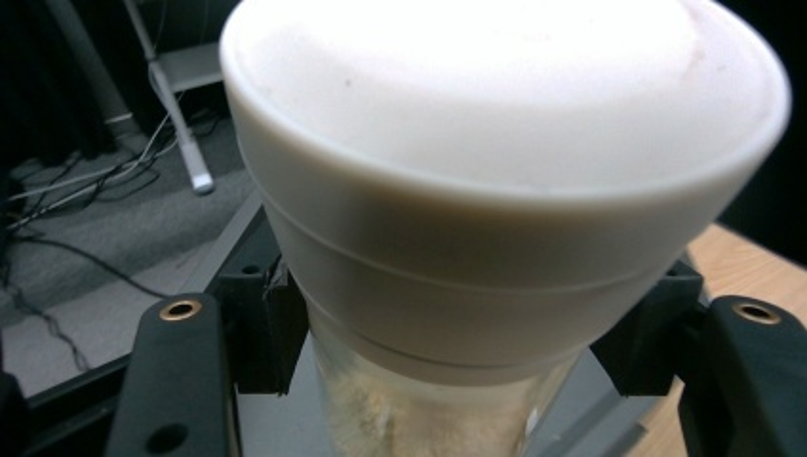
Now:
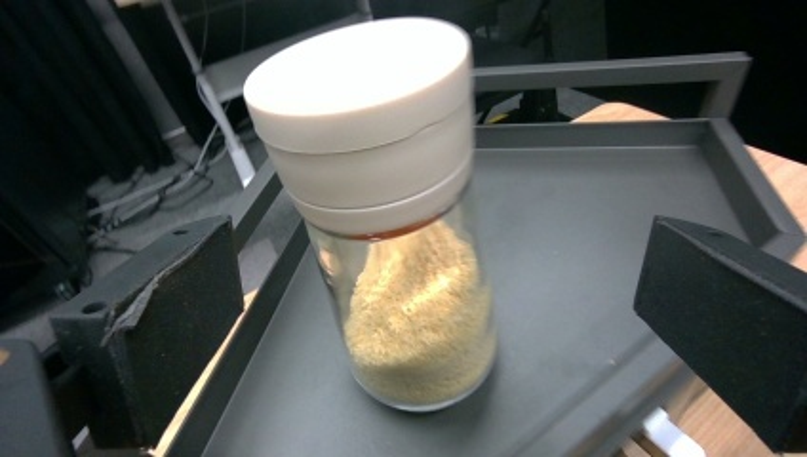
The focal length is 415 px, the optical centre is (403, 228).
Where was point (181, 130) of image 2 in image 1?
[127, 116]
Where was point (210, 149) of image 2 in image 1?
[158, 140]
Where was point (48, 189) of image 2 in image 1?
out of view
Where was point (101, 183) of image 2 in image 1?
[29, 166]
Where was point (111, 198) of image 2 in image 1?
[39, 184]
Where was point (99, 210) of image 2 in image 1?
[23, 196]
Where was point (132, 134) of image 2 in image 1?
[70, 116]
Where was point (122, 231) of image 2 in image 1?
[50, 221]
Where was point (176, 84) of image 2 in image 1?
[125, 68]
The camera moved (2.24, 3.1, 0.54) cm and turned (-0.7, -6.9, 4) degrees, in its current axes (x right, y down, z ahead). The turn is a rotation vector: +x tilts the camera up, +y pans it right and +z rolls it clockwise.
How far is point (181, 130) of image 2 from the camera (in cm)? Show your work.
Match in image 1: (127, 116)
Lens distortion: small
Without the rotation = (127, 116) rotated by (0.7, 6.9, -4) degrees = (187, 135)
Parallax in x = 187 - 181 = 6 px, too small to triangulate
Depth: about 232.8 cm
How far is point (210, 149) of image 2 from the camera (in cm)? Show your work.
Match in image 1: (158, 140)
Lens distortion: small
Without the rotation = (158, 140) rotated by (0.7, 6.9, -4) degrees = (215, 155)
Parallax in y = 155 - 149 = 6 px, too small to triangulate
Depth: about 225.9 cm
